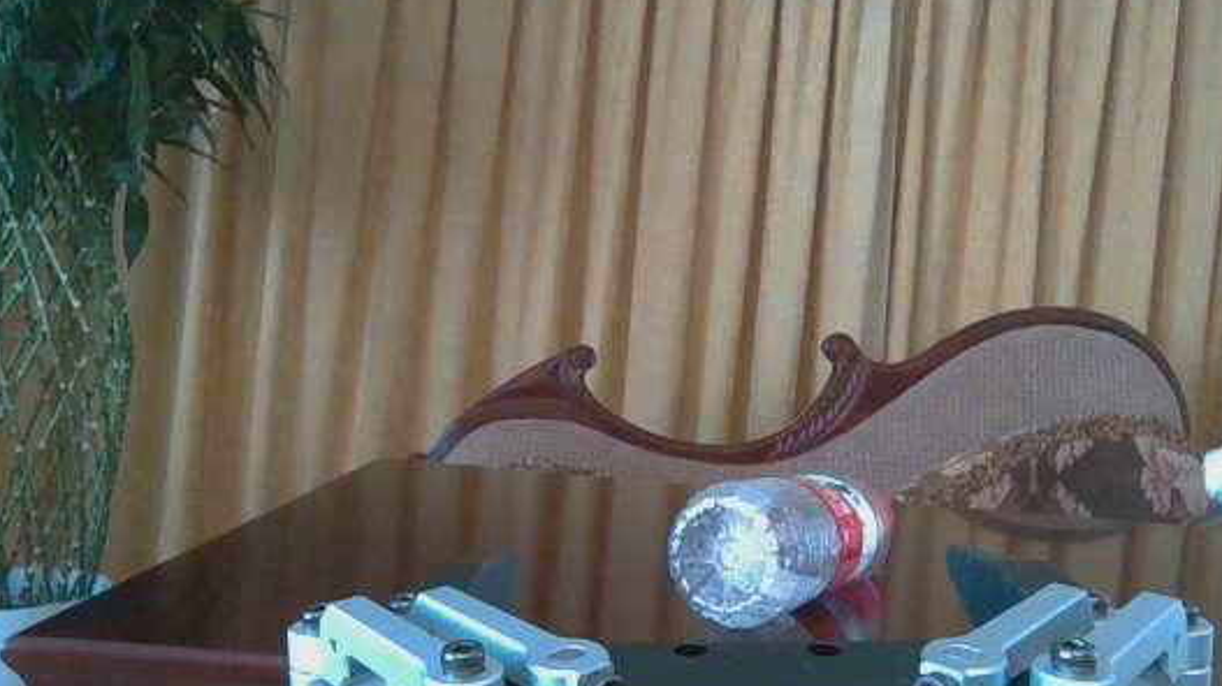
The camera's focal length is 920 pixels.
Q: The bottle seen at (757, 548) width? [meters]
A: 0.061 meters
